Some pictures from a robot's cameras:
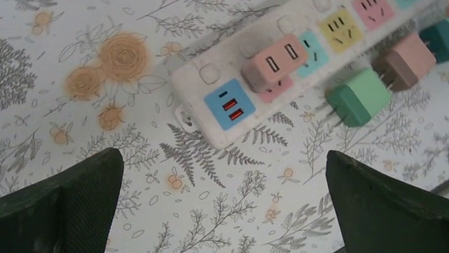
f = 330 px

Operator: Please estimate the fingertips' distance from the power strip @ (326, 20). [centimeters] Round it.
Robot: 21 centimeters.
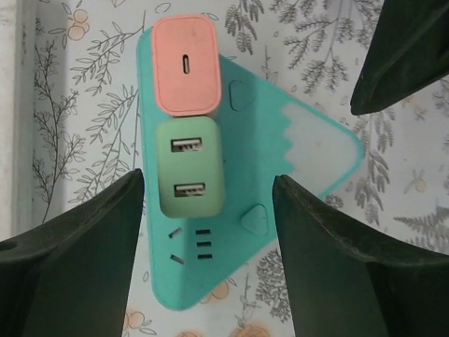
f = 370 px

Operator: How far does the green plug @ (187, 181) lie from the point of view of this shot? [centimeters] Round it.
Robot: 15 centimeters.
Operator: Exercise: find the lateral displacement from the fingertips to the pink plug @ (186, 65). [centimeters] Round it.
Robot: Left 1 centimeter.
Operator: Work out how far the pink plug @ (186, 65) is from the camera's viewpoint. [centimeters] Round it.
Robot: 15 centimeters.
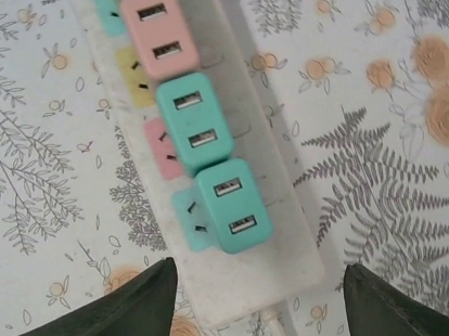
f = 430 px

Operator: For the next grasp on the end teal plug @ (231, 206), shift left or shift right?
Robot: Left.
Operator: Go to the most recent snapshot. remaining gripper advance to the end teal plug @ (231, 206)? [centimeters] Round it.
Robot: 4 centimeters.
